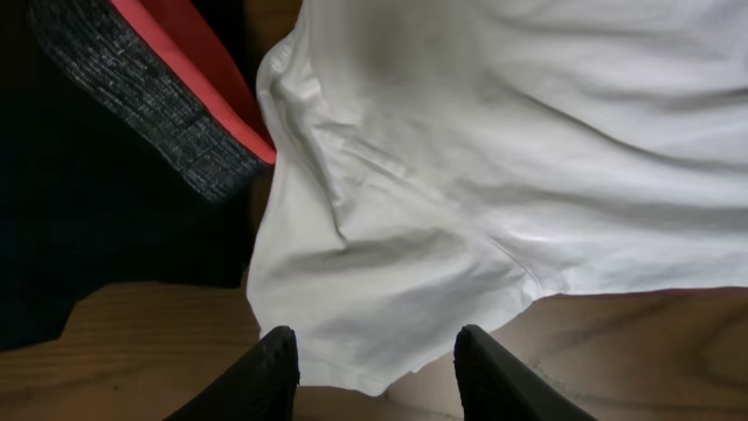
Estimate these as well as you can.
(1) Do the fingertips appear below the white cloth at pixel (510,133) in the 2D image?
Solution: yes
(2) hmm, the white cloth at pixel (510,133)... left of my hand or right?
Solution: right
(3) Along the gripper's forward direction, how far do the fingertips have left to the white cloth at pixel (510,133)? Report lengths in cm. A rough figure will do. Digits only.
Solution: 15
